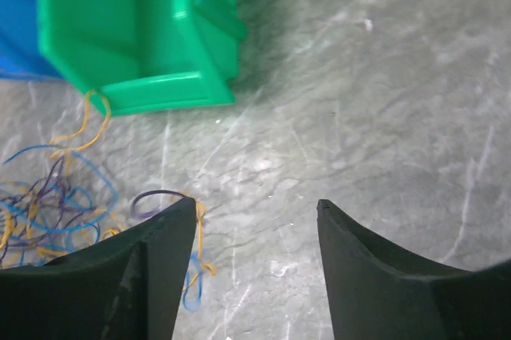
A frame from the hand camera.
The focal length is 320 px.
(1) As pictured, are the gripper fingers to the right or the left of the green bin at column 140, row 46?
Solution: Right
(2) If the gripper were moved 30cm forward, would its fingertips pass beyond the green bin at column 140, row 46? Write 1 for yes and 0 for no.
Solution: 1
